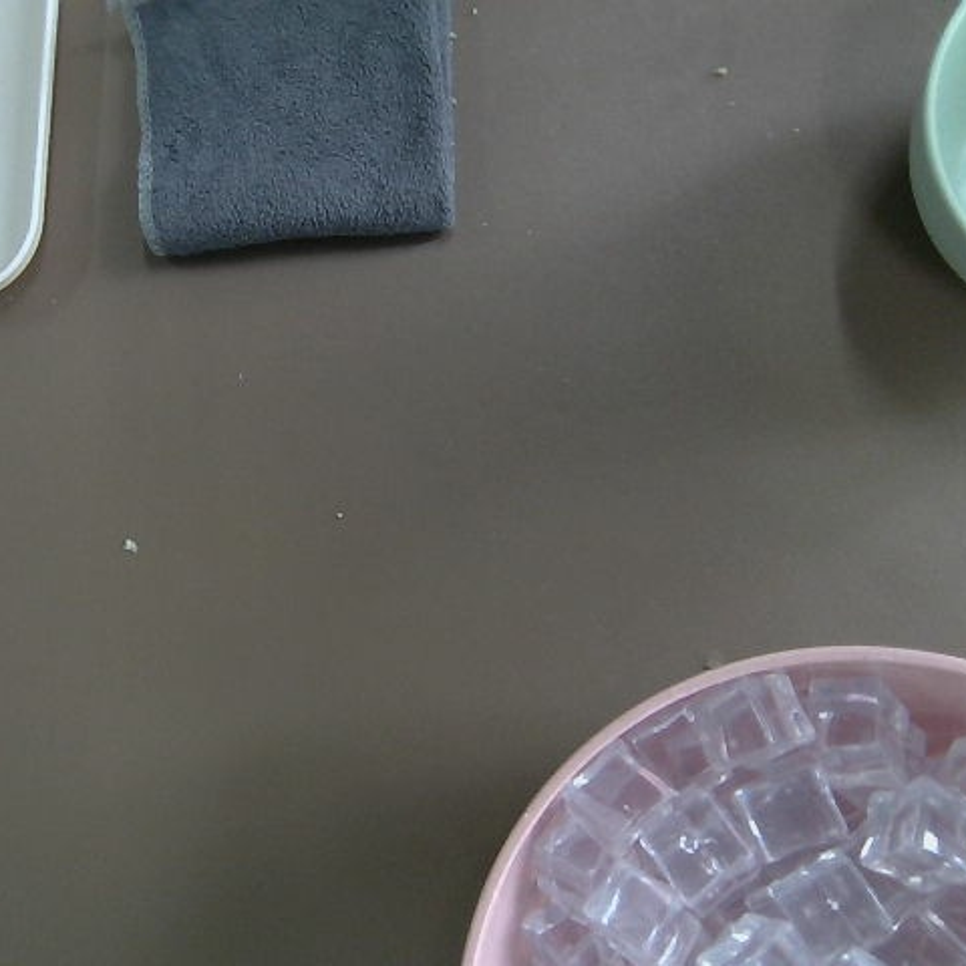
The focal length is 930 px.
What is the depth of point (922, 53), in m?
0.339
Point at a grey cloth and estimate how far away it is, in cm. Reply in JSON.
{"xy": [296, 115], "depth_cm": 36.5}
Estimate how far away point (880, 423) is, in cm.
32.6
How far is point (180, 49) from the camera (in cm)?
37.7
